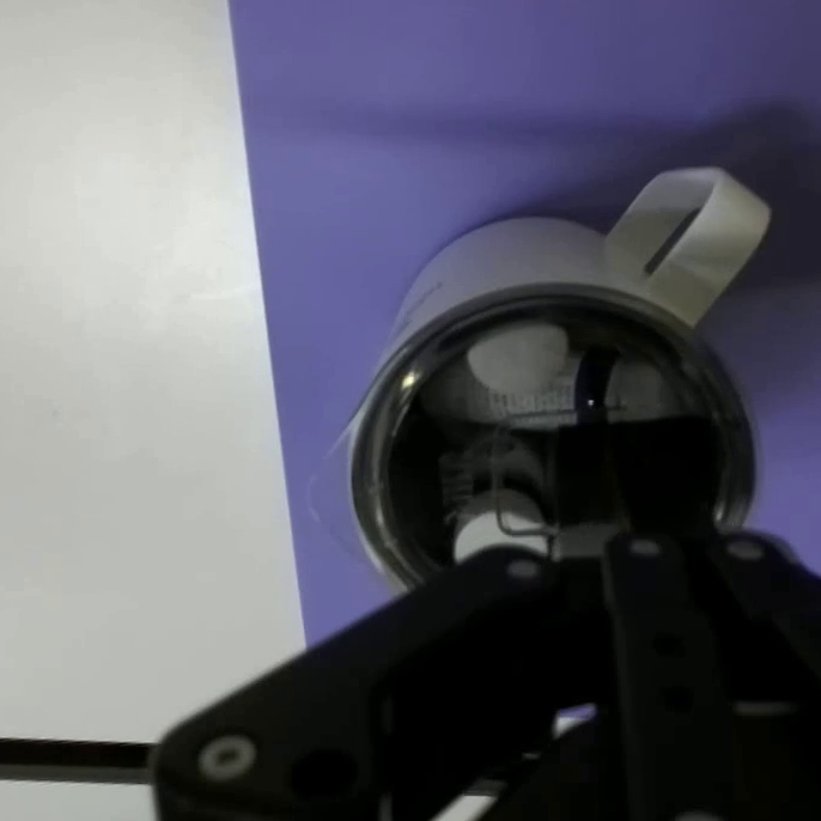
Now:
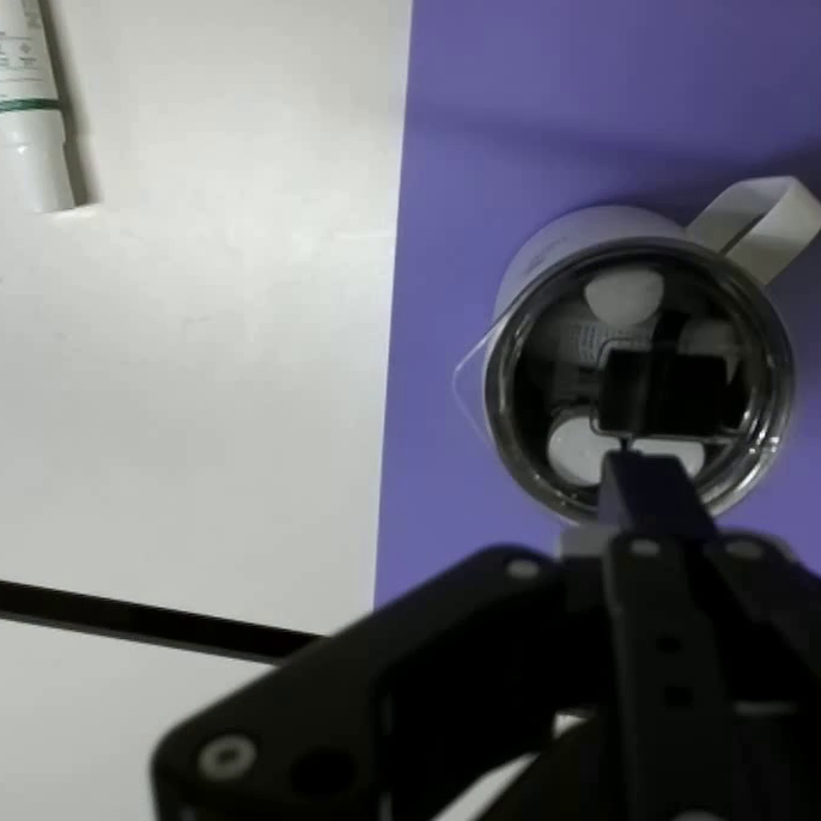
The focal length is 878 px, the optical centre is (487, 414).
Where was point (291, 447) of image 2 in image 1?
[186, 546]
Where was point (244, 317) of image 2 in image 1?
[101, 406]
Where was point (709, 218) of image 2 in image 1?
[634, 219]
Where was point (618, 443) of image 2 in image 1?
[541, 540]
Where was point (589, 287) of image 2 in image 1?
[472, 354]
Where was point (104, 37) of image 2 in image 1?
out of view
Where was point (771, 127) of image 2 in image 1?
[697, 92]
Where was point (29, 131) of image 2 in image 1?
out of view
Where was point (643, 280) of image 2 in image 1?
[539, 338]
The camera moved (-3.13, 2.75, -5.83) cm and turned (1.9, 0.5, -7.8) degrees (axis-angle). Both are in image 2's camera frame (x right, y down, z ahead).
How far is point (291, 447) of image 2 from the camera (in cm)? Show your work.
Match in image 1: (186, 546)
Lens distortion: small
Corrected for the turn = (186, 546) rotated by (-1.9, -0.5, 7.8) degrees = (159, 533)
Parallax in x = 159 - 291 = -132 px
Pixels from centre = 159 - 487 = -328 px
Depth = (focal length · move right - pixels from centre · move ahead) / parallax = (878 · (-3.13) - (-328) · (-5.83)) / (-132) = (-2748.14 - 1912.24) / (-132) = -4660.38 / (-132) = 35.3 cm
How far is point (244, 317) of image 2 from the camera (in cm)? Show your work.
Match in image 1: (101, 406)
Lens distortion: small
Corrected for the turn = (101, 406) rotated by (-1.9, -0.5, 7.8) degrees = (95, 382)
Parallax in x = 95 - 244 = -149 px
Pixels from centre = 95 - 487 = -392 px
Depth = (focal length · move right - pixels from centre · move ahead) / parallax = (878 · (-3.13) - (-392) · (-5.83)) / (-149) = (-2748.14 - 2285.36) / (-149) = -5033.5 / (-149) = 33.8 cm
